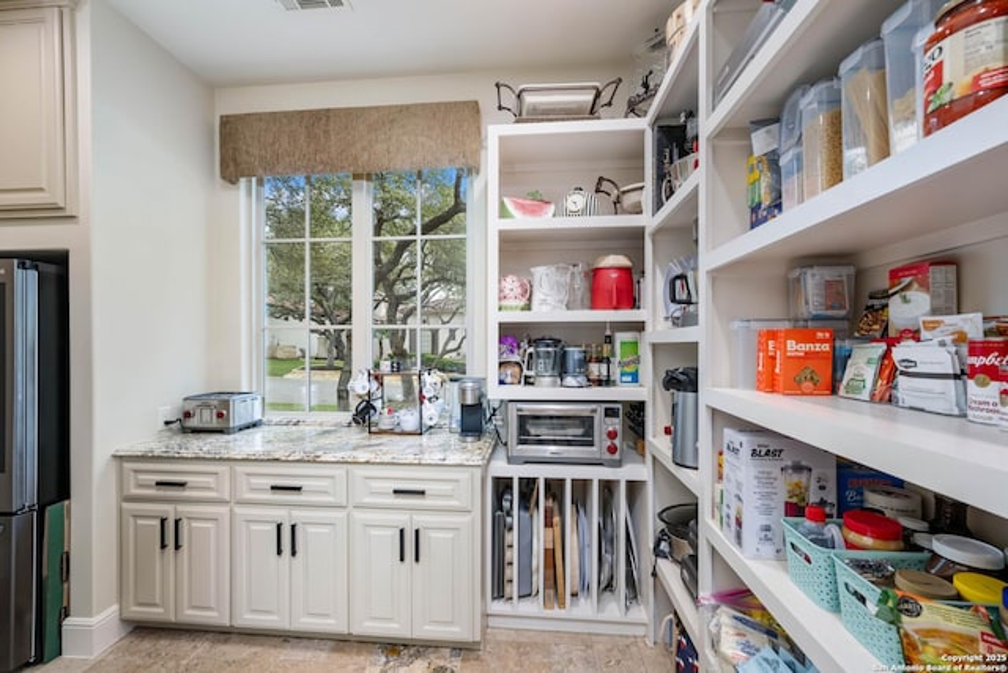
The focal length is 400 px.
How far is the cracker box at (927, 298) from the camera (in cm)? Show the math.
Endpoints: (917, 261), (917, 332)
Physical size ~ 13.5 cm
Size in the image = 332 - 261 = 71 px
Depth = focal length * physical size / size in the image = 400 * 13.5 / 71 = 76.1 cm
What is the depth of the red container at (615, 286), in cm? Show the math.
Endpoints: (590, 288), (634, 288)
Physical size ~ 20.6 cm
Size in the image = 634 - 590 = 44 px
Depth = focal length * physical size / size in the image = 400 * 20.6 / 44 = 187.3 cm
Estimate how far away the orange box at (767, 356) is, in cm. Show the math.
Endpoints: (767, 328), (764, 392)
Physical size ~ 15.5 cm
Size in the image = sqrt((767 - 764)**2 + (392 - 328)**2) = 64 px
Depth = focal length * physical size / size in the image = 400 * 15.5 / 64 = 96.9 cm
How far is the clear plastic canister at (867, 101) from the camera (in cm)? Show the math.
Endpoints: (861, 46), (867, 168)
Physical size ~ 21.1 cm
Size in the image = sqrt((867 - 861)**2 + (168 - 46)**2) = 122 px
Depth = focal length * physical size / size in the image = 400 * 21.1 / 122 = 69.2 cm
